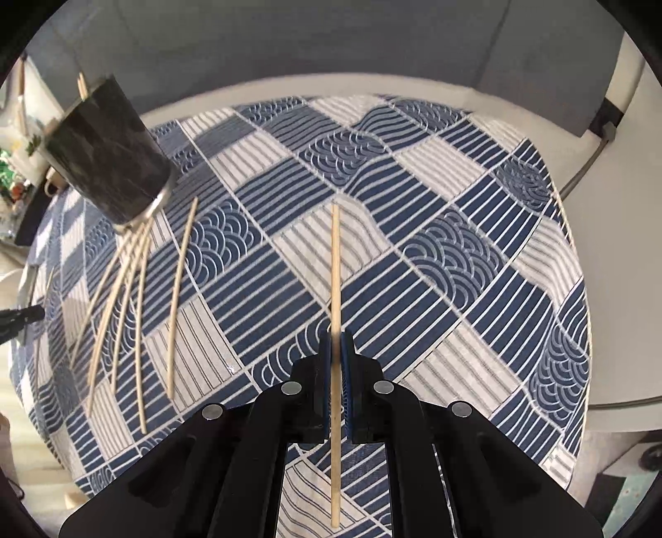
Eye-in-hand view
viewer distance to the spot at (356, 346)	17 cm
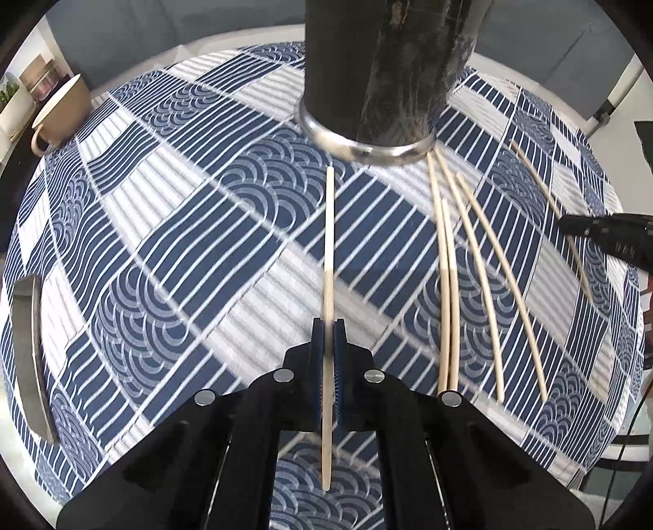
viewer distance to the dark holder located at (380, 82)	11 cm
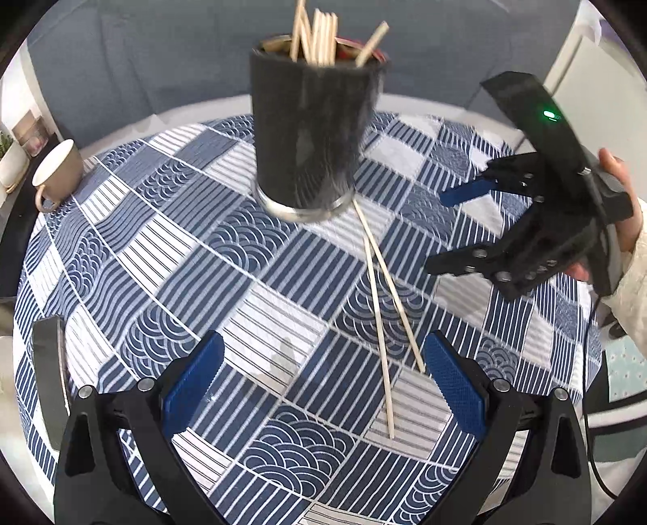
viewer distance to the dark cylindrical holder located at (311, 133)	17 cm
